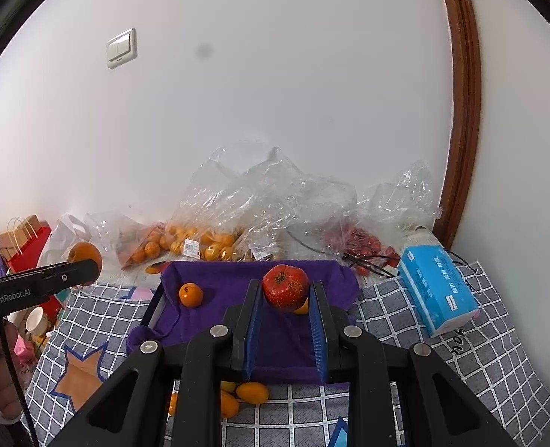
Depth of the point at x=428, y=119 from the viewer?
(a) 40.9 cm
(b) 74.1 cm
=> a
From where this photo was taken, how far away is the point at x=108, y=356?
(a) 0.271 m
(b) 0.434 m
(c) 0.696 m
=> a
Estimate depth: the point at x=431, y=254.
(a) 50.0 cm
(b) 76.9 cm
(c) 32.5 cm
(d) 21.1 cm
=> c
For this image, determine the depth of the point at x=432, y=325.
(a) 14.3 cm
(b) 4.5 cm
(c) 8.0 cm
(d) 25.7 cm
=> d
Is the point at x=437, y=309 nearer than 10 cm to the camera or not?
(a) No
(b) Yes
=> a
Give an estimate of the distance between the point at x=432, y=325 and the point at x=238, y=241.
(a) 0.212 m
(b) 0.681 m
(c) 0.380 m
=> c
